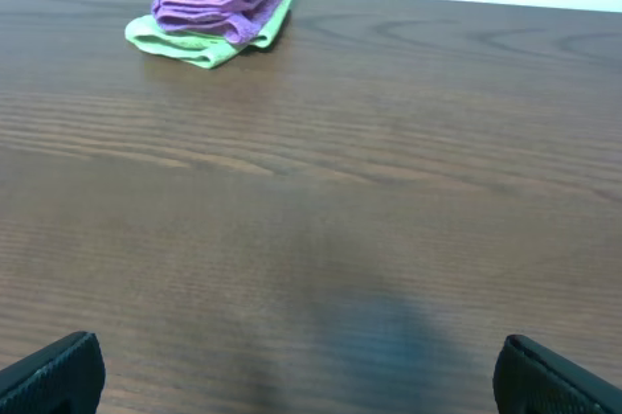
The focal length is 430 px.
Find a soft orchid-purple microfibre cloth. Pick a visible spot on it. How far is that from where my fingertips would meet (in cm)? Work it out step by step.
Where the fingertips would meet: pixel (291, 356), depth ≈ 9.5 cm
Soft orchid-purple microfibre cloth: pixel (211, 20), depth ≈ 39.9 cm
Forward = object depth - fingertip depth = 39.9 - 9.5 = 30.4 cm
Right of the fingertips ≈ -7.8 cm
Down from the fingertips ≈ -20.5 cm
Total distance = √(forward² + right² + down²) = √(30.4² + (-7.8)² + (-20.5)²) = 37.5 cm
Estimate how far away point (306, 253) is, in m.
0.274
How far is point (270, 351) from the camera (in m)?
0.230
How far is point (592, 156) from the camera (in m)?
0.351
